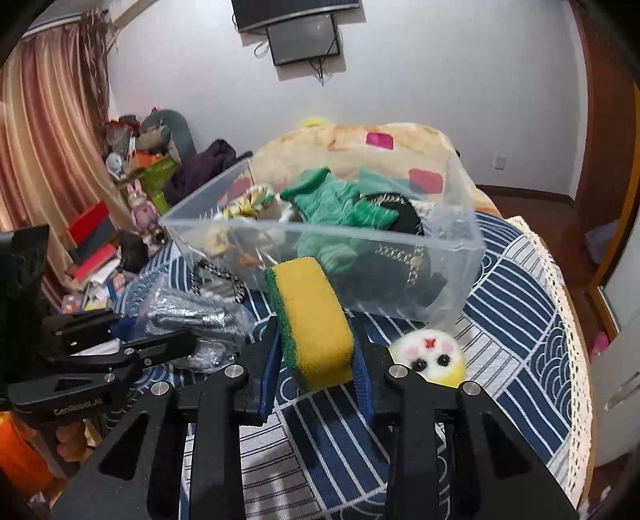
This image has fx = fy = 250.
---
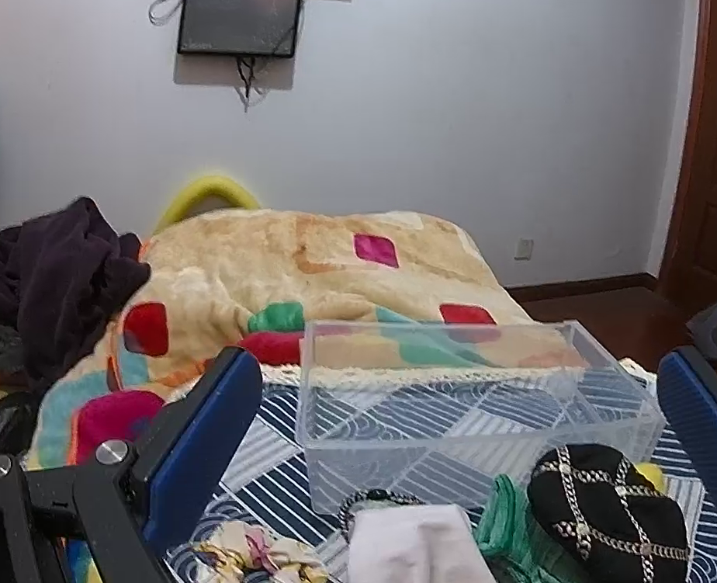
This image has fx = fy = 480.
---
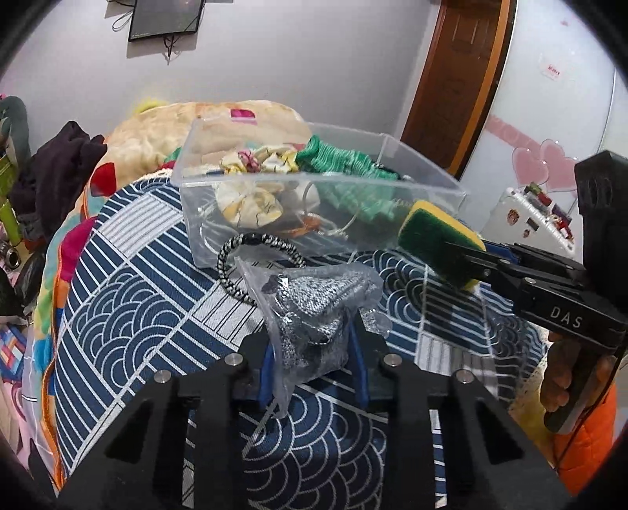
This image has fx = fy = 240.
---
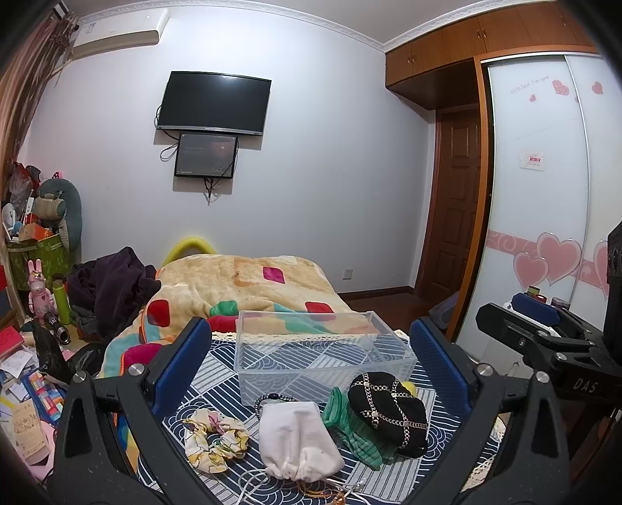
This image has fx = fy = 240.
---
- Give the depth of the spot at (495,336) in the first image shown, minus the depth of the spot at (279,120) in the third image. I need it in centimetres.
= -11
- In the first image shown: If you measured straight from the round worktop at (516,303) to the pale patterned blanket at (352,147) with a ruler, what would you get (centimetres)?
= 60
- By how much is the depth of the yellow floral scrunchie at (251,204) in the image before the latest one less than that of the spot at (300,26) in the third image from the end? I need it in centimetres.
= 125
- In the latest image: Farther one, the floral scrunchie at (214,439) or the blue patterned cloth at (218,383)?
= blue patterned cloth
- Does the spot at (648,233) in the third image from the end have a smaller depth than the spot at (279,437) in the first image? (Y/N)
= N
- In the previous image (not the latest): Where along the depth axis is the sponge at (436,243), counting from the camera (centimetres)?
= 15
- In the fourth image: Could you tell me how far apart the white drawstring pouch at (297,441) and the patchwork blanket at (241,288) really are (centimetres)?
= 64
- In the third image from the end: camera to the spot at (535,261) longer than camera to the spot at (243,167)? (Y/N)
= Y
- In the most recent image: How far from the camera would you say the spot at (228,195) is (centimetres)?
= 149
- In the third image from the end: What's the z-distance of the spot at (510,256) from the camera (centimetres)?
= 196
